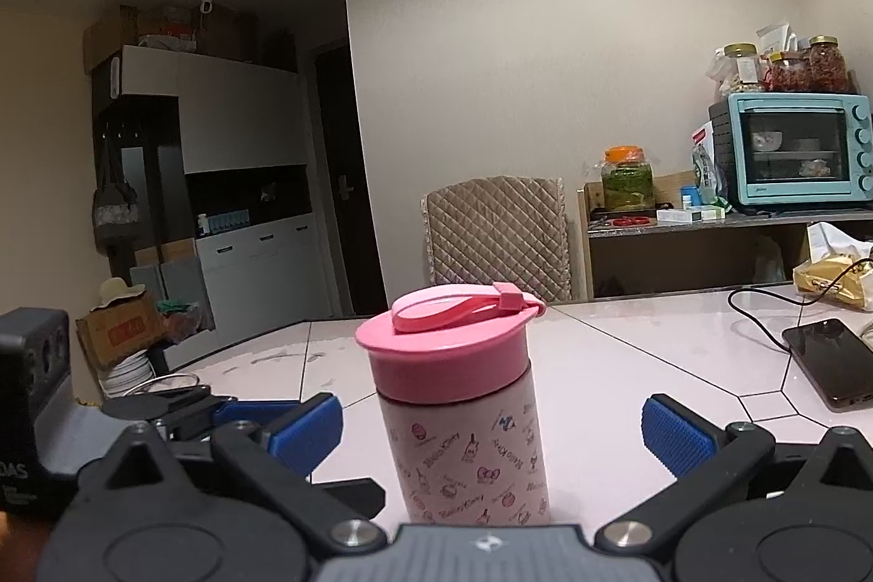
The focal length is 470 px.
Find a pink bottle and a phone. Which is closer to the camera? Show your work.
Pink bottle: pixel (449, 351), depth: about 19.0 cm
Phone: pixel (834, 359), depth: about 33.4 cm
Comparison: 19.0 < 33.4
Closer: pink bottle
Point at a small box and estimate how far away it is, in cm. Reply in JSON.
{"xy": [126, 328], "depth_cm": 156.1}
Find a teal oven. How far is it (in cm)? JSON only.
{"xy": [782, 147], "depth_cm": 96.0}
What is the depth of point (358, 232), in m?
2.599
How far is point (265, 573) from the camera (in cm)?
4.5
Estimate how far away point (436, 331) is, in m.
0.206
